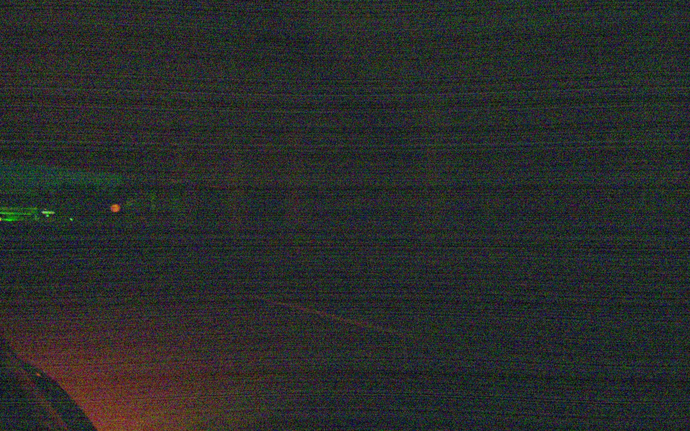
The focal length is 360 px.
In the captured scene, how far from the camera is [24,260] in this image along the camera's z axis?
14061 mm

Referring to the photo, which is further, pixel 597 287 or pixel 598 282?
pixel 598 282

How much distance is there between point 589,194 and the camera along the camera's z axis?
94.2 feet

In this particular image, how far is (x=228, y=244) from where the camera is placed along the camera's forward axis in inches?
711

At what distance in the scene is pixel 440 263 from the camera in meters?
10.3

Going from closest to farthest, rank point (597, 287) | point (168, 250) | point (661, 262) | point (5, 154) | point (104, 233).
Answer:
point (661, 262) → point (597, 287) → point (168, 250) → point (5, 154) → point (104, 233)

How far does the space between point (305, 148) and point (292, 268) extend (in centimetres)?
608

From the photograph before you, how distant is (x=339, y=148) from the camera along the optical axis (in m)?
20.8

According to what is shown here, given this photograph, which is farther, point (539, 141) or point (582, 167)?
point (582, 167)

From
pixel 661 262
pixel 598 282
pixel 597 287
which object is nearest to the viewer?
pixel 661 262

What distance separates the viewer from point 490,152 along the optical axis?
20951 millimetres

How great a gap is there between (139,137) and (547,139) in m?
20.0

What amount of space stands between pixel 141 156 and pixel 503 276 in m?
19.5

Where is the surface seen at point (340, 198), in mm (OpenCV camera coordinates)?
(132, -2091, 49569)

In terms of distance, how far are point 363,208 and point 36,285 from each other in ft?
124

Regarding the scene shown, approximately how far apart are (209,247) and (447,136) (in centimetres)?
1384

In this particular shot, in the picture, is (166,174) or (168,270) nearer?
(168,270)

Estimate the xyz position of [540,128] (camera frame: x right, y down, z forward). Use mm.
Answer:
(9066, -3772, 16158)

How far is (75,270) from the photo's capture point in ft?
35.4

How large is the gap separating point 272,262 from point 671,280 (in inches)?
396

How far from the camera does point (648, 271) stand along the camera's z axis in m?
6.04

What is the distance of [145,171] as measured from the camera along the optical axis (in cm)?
2578

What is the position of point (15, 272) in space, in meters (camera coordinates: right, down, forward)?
(-9.56, 1.68, 10.57)
